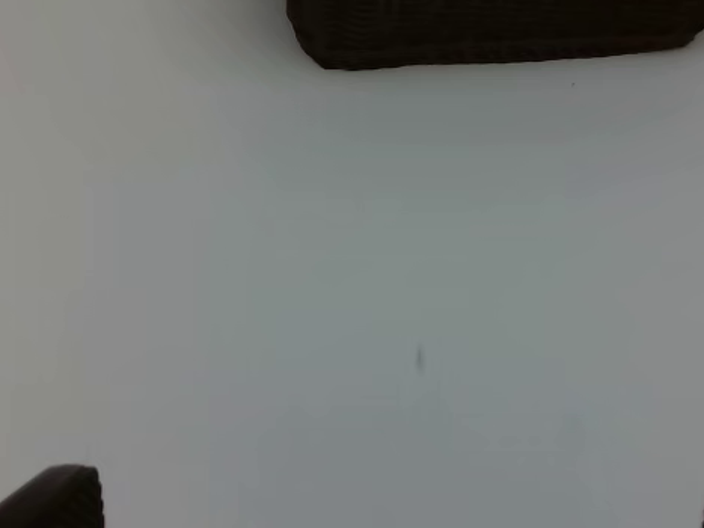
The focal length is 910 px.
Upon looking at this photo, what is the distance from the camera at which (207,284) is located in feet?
1.465

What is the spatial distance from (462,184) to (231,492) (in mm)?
204

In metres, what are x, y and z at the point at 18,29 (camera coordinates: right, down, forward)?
(-0.193, -0.136, 0.542)

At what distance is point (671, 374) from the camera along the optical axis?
0.426m

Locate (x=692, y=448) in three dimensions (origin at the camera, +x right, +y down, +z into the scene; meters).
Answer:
(0.152, 0.082, 0.405)

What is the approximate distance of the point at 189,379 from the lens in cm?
41.7

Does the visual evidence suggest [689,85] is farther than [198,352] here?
Yes

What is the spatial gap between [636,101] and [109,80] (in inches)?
11.88

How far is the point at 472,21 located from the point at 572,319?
177 millimetres

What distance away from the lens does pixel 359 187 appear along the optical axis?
485mm

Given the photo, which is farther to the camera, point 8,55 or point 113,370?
point 8,55

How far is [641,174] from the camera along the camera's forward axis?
49.8 centimetres

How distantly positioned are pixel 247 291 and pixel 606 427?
17.9cm

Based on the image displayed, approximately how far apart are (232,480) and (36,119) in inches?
9.28

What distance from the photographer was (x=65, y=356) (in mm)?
421

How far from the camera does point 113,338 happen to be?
42.7 cm

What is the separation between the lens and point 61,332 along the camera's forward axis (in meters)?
0.429

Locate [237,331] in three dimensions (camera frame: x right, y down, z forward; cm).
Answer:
(-5.4, 3.2, 43.2)

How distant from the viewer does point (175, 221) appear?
1.535 ft

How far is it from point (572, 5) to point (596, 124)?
6.7 centimetres
